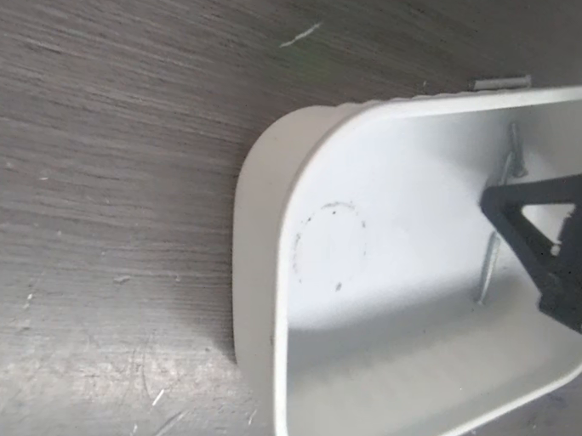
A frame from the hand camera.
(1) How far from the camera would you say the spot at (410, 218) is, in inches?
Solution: Roughly 12.3 inches from the viewpoint.
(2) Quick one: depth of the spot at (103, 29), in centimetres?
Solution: The depth is 21.0 centimetres.
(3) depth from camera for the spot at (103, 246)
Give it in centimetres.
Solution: The spot at (103, 246) sits about 23.2 centimetres away.
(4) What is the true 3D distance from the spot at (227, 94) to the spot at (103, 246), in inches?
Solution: Just about 3.2 inches.
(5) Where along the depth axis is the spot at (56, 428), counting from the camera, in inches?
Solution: Roughly 9.5 inches from the viewpoint.
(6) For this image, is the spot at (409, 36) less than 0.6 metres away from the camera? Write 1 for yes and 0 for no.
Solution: 1
